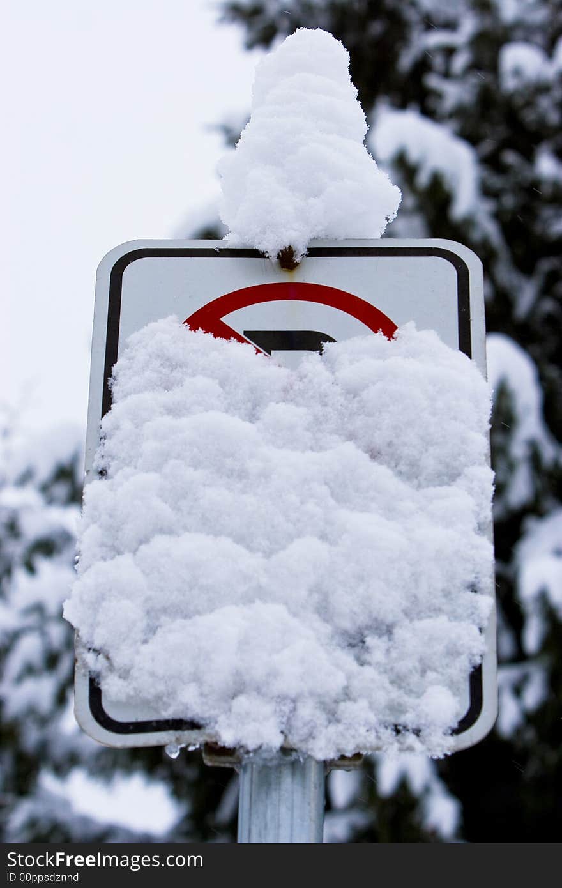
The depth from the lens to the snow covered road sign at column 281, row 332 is 97 cm.
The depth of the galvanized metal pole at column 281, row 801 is 89 cm.
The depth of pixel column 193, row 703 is 86 cm.
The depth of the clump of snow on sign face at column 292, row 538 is 89 cm.
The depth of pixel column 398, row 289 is 99 cm.
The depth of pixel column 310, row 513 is 90 cm.
